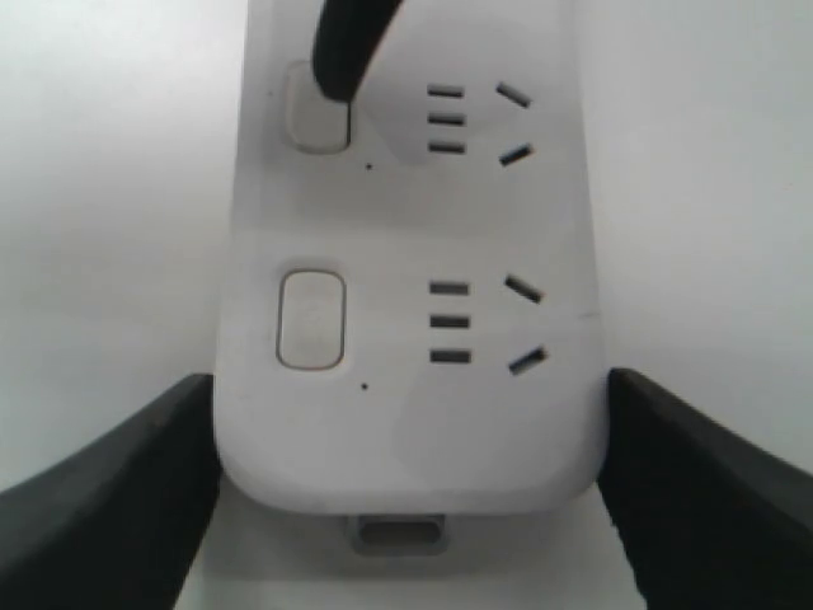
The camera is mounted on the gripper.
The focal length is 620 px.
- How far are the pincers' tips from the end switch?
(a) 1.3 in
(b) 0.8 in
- (a)
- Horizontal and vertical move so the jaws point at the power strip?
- 0.0 in left and 0.5 in up
